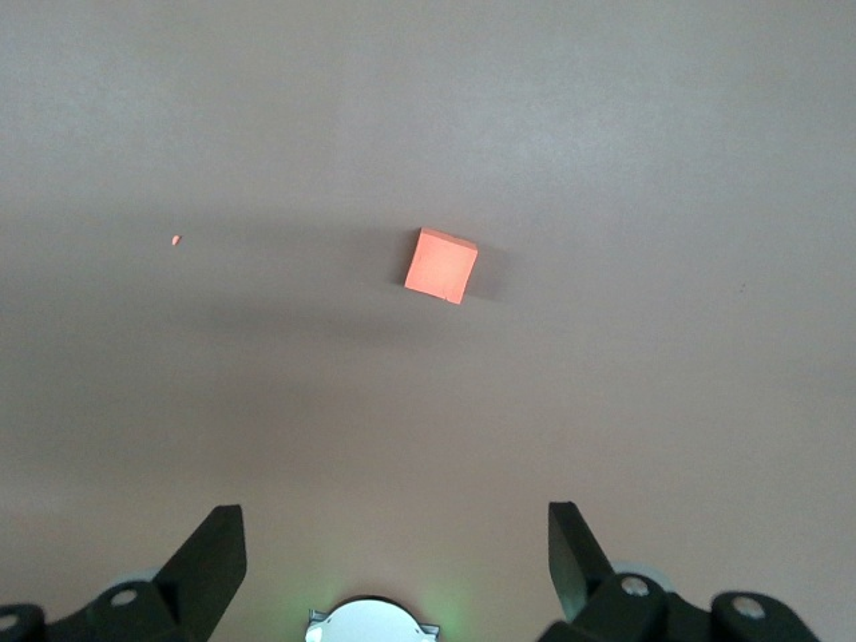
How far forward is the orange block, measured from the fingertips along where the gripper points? 15.2in
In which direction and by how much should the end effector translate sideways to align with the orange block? right 1.1in
